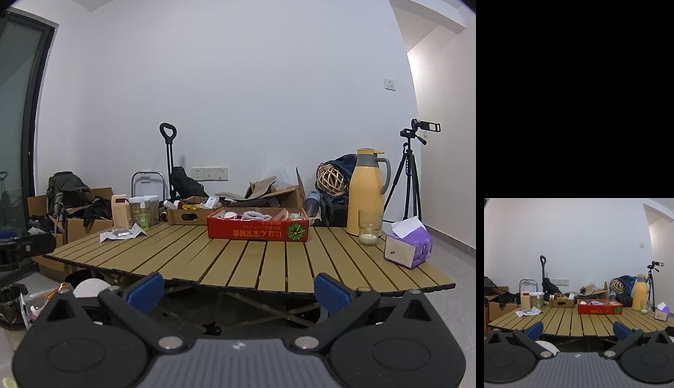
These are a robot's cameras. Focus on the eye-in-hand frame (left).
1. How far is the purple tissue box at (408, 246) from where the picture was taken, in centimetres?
The camera is 44.1 centimetres from the purple tissue box at (408, 246).
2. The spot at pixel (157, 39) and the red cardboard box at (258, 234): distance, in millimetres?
roughly 1794 millimetres
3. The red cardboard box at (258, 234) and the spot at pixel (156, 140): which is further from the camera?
The spot at pixel (156, 140) is deeper.
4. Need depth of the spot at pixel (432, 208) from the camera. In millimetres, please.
Depth: 1986 millimetres.
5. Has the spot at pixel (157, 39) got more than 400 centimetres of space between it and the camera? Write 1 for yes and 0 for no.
0
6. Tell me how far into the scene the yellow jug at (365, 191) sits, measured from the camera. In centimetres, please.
70.6 centimetres, roughly.
